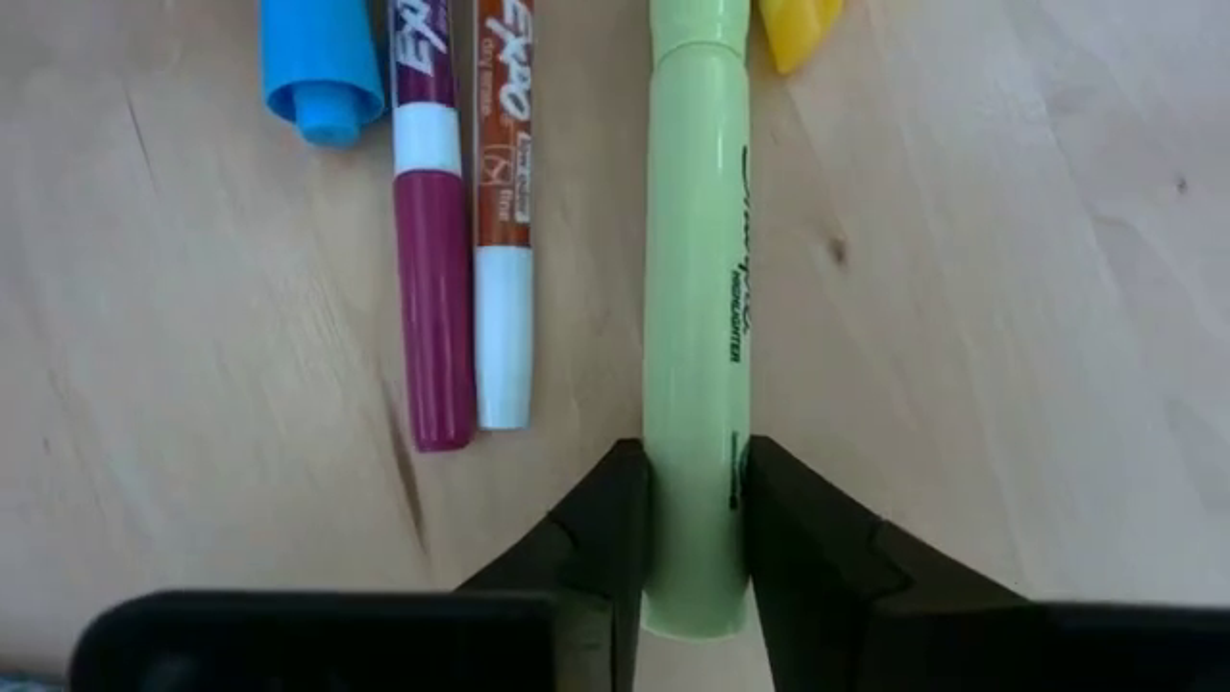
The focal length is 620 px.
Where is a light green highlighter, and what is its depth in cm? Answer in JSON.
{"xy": [698, 287], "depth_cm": 9.6}
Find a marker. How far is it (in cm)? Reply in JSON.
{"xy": [429, 189], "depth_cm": 10.4}
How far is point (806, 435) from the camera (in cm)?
11.8
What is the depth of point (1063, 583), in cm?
12.0
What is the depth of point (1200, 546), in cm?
12.2
